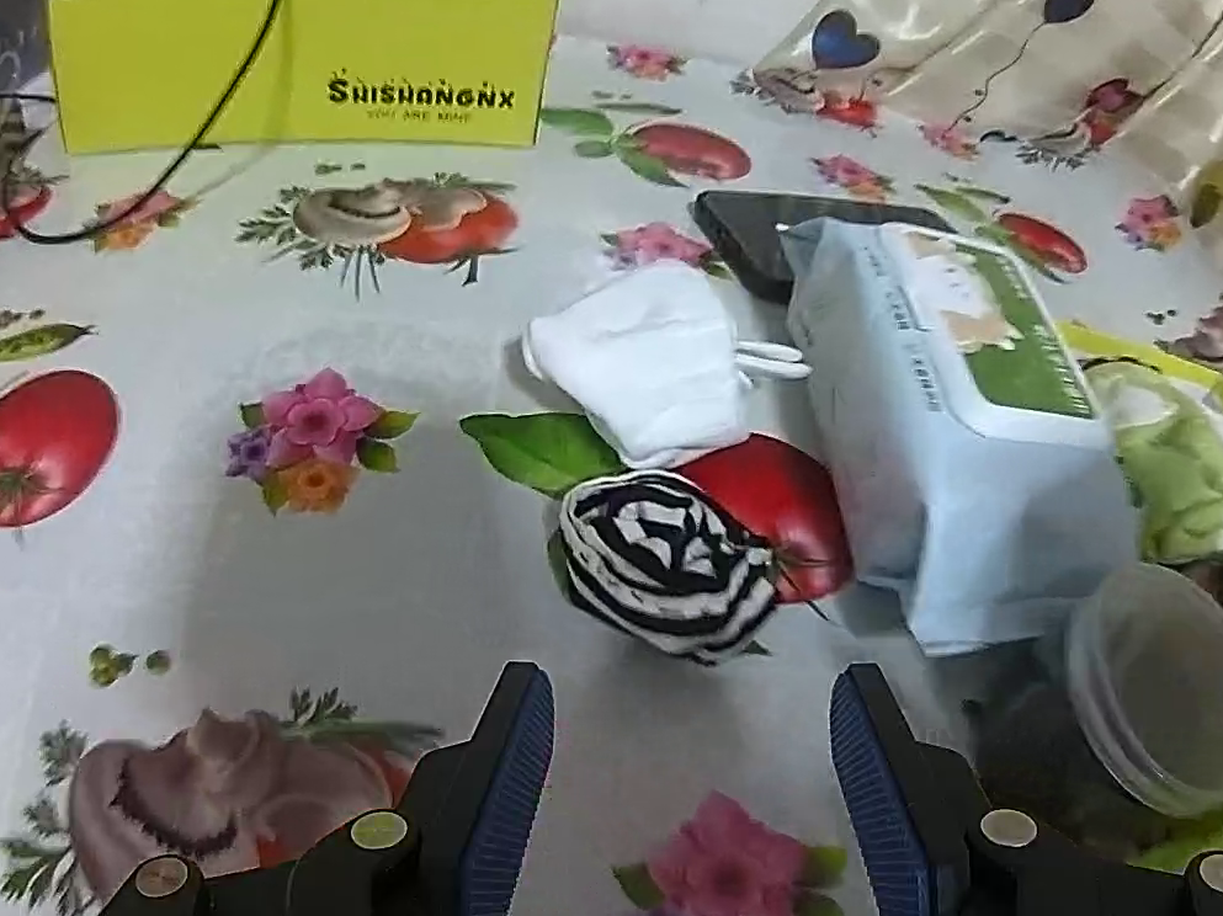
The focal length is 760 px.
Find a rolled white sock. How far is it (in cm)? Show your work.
Position in the image: (648, 374)
Endpoints: (590, 289), (744, 440)
Size in the image = √((744 − 590)² + (440 − 289)²) = 216 px
True size ≈ 6.4 cm
Distance = focal length × true size / size in the image = 760 × 6.4 / 216 = 22.5 cm
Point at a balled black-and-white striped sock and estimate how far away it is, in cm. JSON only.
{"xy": [660, 571], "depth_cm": 17.8}
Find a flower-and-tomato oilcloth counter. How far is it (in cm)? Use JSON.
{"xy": [198, 528], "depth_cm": 18.3}
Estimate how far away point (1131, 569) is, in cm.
17.6
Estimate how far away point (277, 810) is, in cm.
14.6
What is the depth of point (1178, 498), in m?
0.226
